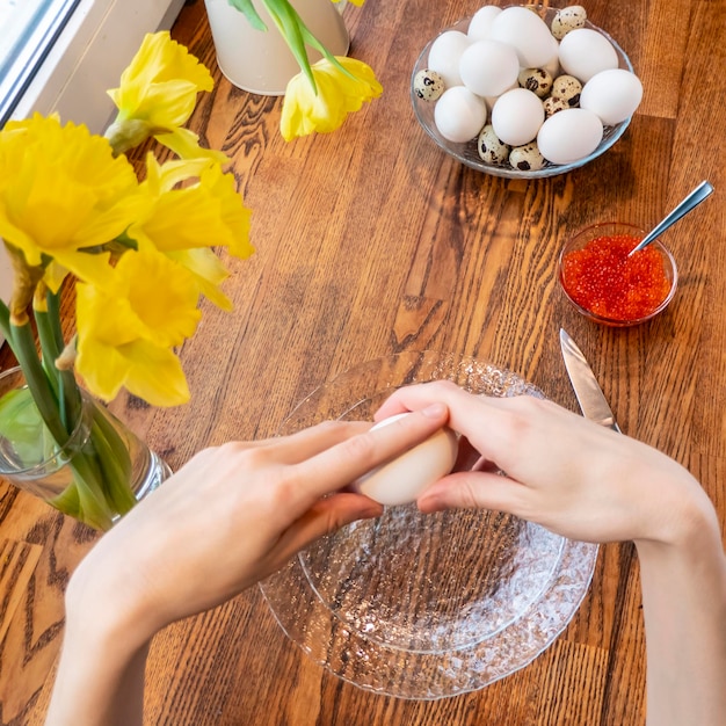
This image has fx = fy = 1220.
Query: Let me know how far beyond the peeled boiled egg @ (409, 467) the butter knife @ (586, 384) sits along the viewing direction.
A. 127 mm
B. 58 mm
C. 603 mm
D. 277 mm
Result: A
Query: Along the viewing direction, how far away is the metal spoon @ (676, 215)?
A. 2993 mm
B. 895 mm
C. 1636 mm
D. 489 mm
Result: B
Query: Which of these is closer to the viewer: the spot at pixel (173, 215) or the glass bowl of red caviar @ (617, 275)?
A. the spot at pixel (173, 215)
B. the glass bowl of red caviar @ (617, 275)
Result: A
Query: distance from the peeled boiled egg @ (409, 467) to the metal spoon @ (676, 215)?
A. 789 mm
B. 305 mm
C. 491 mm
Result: B
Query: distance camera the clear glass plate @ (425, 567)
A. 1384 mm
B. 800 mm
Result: B
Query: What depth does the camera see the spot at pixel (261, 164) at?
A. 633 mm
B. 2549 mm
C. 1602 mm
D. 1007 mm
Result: D
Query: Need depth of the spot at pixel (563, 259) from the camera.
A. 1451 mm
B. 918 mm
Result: B
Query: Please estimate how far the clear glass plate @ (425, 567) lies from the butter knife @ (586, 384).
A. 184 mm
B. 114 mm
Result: A
